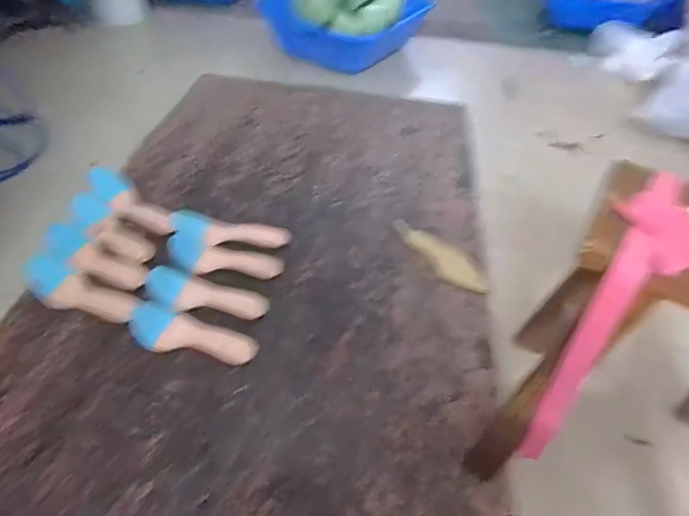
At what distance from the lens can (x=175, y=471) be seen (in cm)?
72.4

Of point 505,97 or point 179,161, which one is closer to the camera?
point 179,161

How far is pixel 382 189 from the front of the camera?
1249mm

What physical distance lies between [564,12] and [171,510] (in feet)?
8.03

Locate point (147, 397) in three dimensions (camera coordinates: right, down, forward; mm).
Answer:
(-328, 233, 809)

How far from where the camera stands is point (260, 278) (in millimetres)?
999

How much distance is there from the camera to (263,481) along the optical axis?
0.72 m

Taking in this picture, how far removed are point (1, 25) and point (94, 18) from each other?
425mm

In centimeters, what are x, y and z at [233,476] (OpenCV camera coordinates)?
(-16.7, 32.7, 72.5)

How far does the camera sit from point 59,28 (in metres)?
1.94

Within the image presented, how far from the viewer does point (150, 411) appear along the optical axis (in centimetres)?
78.8

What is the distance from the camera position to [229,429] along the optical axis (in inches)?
30.34

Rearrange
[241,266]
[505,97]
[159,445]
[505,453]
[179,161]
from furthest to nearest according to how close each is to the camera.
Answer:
[505,97]
[179,161]
[241,266]
[159,445]
[505,453]

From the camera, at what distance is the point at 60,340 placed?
880 millimetres

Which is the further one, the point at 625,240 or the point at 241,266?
the point at 241,266

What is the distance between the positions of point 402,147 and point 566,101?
806 millimetres

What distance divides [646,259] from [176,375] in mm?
717

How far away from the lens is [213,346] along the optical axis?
87.6 cm

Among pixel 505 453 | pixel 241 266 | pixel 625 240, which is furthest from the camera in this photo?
pixel 241 266

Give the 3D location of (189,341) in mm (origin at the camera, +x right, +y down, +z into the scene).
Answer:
(-279, 150, 870)

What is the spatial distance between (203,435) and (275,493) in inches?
5.70

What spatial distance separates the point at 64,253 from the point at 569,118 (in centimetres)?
173.2

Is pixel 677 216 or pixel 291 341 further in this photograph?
pixel 291 341
